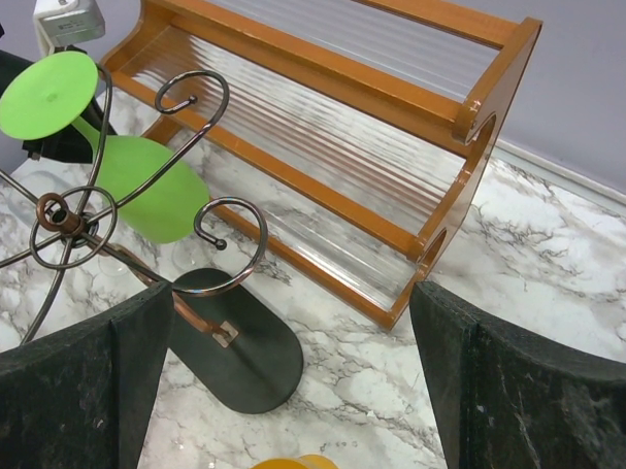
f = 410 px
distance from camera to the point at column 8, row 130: 26 cm
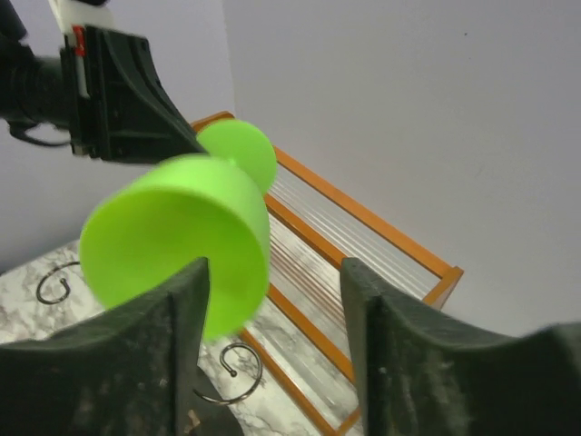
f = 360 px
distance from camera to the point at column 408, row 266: 46 cm
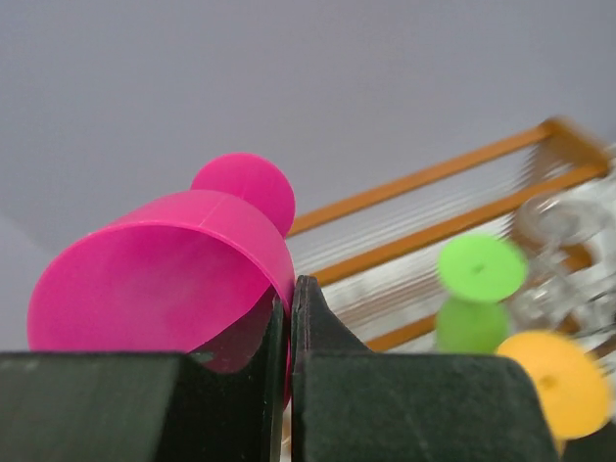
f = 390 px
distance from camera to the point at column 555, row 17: 58 cm
